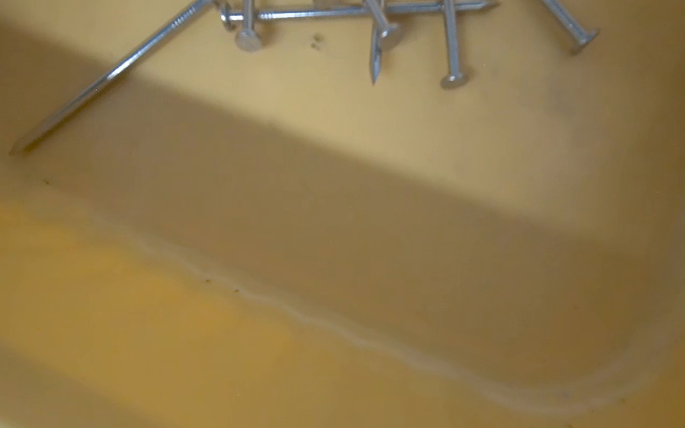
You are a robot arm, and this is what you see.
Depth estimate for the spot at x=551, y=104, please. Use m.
Depth: 0.101 m.
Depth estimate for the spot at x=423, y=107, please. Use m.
Depth: 0.103 m.
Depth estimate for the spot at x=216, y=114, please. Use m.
Depth: 0.108 m.
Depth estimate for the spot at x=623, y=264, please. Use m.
Depth: 0.093 m.
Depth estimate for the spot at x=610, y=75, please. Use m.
Depth: 0.100 m.
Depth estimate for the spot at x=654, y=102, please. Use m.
Depth: 0.096 m.
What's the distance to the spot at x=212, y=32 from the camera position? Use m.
Around 0.112 m.
